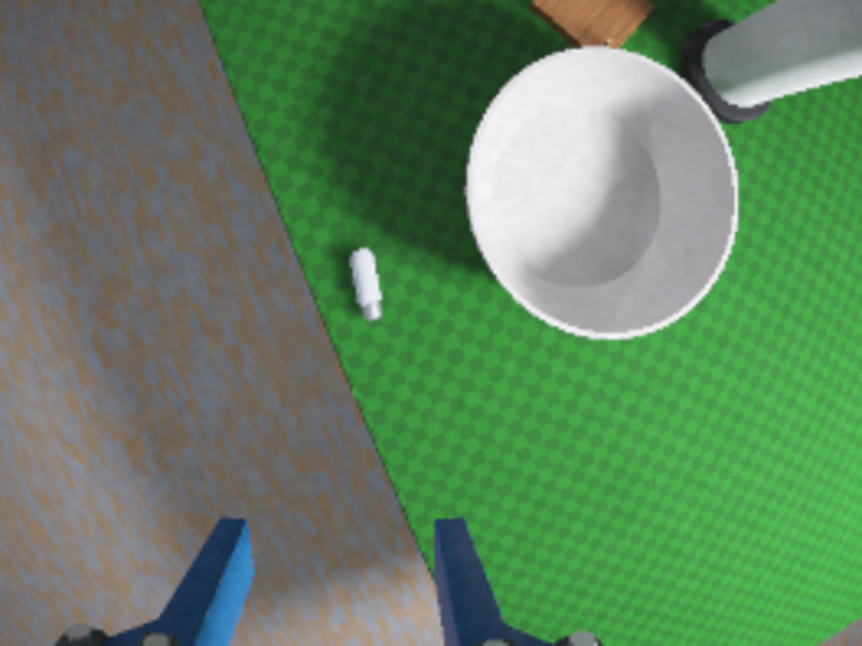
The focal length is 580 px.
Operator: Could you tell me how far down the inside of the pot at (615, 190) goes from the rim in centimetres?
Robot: 8 cm
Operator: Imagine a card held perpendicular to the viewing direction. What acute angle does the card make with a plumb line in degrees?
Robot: 81 degrees
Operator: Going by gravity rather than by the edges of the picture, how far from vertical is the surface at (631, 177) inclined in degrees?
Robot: 90 degrees
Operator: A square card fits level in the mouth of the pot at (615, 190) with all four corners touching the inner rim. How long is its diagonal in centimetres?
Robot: 18 cm
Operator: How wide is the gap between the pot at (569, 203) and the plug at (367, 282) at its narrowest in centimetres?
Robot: 8 cm
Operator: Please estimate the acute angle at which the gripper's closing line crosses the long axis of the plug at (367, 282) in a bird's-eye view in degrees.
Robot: 80 degrees
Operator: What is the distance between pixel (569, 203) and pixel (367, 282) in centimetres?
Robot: 17 cm
